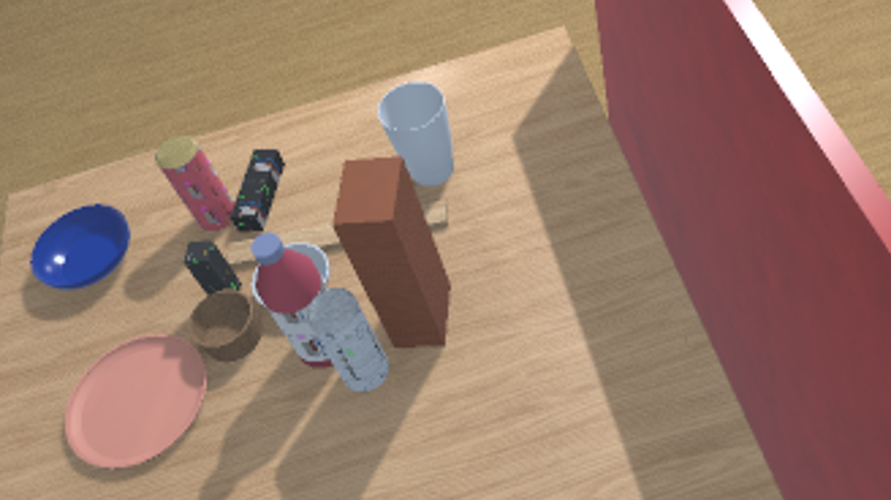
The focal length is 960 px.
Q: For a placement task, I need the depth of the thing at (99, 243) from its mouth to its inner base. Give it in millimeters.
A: 32
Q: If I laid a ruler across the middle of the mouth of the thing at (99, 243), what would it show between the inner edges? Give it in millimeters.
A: 124
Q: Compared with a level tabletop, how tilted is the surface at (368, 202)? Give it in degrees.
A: 0
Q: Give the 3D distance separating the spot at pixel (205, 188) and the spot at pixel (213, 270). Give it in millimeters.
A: 124
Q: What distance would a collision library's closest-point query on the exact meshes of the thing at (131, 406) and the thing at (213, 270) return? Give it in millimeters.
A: 56
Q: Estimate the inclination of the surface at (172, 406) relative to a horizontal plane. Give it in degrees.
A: 1
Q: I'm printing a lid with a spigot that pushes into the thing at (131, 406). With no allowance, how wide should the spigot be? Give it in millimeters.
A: 158
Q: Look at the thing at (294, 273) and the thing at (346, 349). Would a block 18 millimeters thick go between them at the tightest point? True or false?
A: false
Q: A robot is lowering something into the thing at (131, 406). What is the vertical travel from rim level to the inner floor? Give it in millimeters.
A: 9
